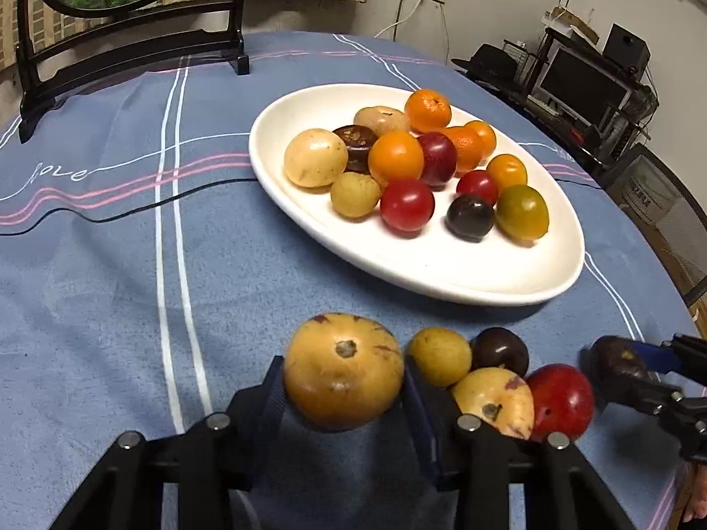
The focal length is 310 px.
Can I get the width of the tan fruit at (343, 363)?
4.3 cm
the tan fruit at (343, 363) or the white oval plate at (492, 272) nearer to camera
The tan fruit
